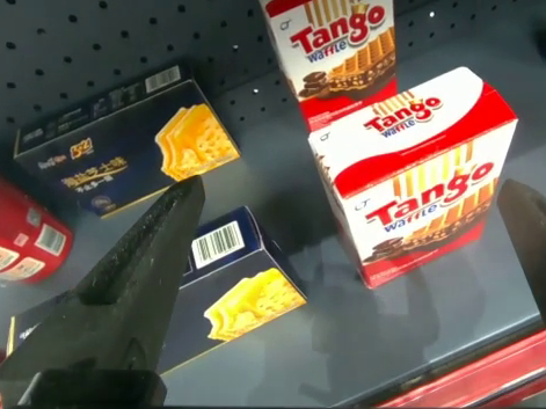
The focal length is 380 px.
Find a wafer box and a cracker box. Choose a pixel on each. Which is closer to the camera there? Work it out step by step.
Wafer box: pixel (139, 138), depth: about 33.4 cm
Cracker box: pixel (409, 155), depth: about 18.6 cm
Compare the depths: 18.6 < 33.4
Answer: cracker box
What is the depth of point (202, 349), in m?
0.290
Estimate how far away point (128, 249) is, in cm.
9.0
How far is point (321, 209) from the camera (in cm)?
34.8
